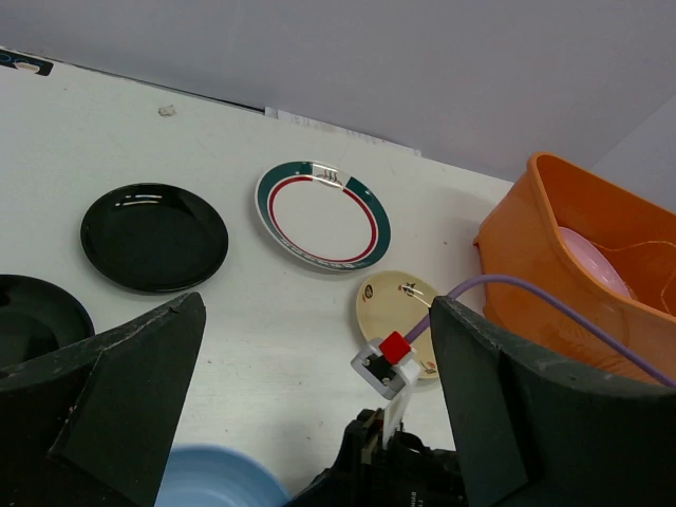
How much distance separates the camera from the black plate located at (154, 237) (m)? Answer in a sentence.
The black plate located at (154, 237) has a depth from the camera of 0.460 m.

dist the spot at pixel (53, 171) to the spot at pixel (391, 369) (m)? Answer in a sentence.
distance from the spot at pixel (53, 171) to the spot at pixel (391, 369) is roughly 0.434 m

Judging from the image, how far is the spot at pixel (323, 284) from the spot at pixel (115, 342) (m)? Answer in a sentence.
A straight line from the spot at pixel (323, 284) to the spot at pixel (115, 342) would be 0.428 m long.

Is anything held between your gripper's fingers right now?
No, nothing

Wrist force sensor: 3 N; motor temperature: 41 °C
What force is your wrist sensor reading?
My wrist force sensor reads 3 N.

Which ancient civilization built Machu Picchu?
The Inca

Could you tell me how far apart the black plate located at (154, 237) and the spot at pixel (533, 88) really are (m)? Answer in a sentence.
Measured point to point, the black plate located at (154, 237) and the spot at pixel (533, 88) are 0.709 m apart.

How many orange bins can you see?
Just one

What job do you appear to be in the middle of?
I seem to be picking up dishes from a table and putting them in a bin.

